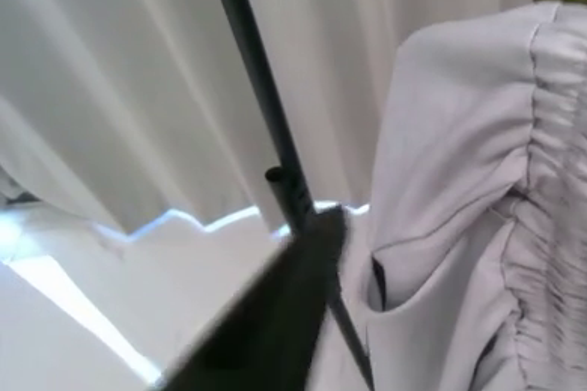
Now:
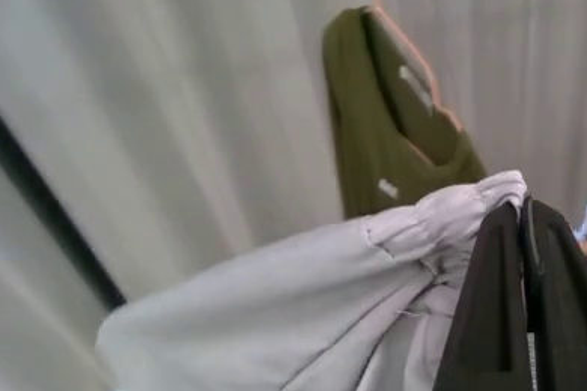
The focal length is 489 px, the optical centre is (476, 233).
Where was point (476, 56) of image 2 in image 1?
out of view
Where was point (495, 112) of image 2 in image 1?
out of view
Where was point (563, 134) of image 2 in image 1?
out of view
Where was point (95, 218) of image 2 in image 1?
[264, 38]
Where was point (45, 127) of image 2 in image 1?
out of view
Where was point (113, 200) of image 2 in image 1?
[283, 24]
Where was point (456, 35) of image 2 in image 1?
out of view
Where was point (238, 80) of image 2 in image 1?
out of view
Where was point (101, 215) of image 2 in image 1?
[270, 36]
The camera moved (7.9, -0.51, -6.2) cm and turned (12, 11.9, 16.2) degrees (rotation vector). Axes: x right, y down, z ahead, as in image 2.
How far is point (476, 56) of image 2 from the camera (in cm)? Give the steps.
Match in image 1: out of view, so can't triangulate
Depth by eye ~ 123.0 cm
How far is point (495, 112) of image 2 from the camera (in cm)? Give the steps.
Match in image 1: out of view, so can't triangulate
Depth by eye ~ 136.8 cm
